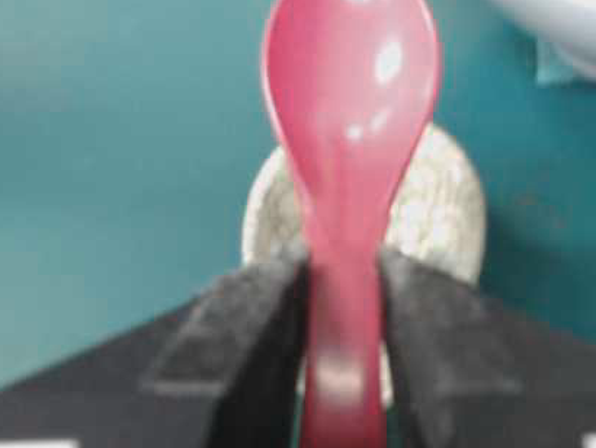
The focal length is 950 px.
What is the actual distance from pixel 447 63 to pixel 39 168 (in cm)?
13.4

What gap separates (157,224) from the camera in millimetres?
284

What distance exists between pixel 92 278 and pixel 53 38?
0.10 metres

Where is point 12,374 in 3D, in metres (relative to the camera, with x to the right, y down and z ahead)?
(-0.077, 0.041, 0.260)

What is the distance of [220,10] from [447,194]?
12.4cm

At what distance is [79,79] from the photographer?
320mm

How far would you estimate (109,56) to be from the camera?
12.79 inches

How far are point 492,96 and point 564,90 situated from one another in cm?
2.3

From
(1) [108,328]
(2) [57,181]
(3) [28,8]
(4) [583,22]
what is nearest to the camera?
(4) [583,22]

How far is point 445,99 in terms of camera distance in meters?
0.30

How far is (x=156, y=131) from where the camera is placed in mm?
304

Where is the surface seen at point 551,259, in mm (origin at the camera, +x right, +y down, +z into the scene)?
(72, 10, 265)

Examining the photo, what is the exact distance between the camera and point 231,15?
0.33m

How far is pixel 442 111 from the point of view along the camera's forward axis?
29.9 cm

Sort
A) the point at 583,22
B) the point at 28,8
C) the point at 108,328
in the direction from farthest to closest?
the point at 28,8, the point at 108,328, the point at 583,22

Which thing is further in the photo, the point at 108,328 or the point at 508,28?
the point at 508,28

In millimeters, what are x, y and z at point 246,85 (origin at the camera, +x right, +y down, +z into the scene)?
(-17, -46, 312)

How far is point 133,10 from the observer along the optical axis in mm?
336

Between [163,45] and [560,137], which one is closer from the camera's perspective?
[560,137]

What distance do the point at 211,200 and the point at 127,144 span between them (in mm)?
36

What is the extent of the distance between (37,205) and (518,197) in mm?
145

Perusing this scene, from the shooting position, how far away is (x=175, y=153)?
0.30 meters
